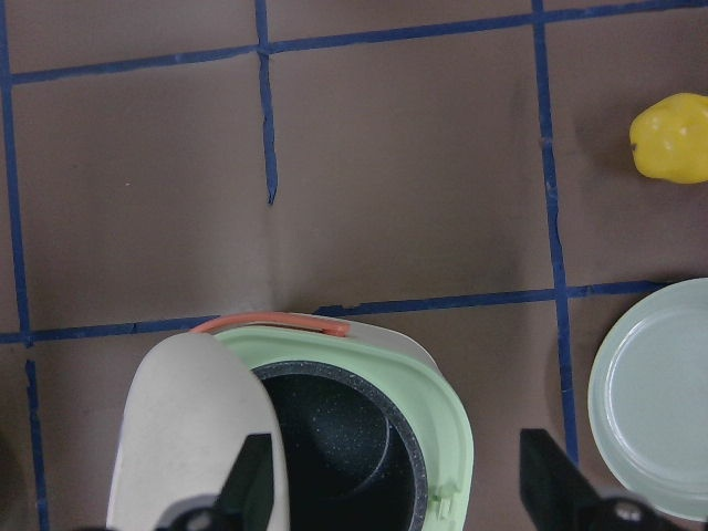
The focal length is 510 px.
The lid at pixel [194, 433] or pixel [7, 485], farther from camera?
pixel [7, 485]
Pixel [397, 21] or pixel [253, 346], farther from camera?
pixel [397, 21]
Pixel [20, 236] or pixel [325, 479], farther from camera?
pixel [20, 236]
Can you tell if pixel [586, 267] is more than 30cm away from the camera? True or false?
true
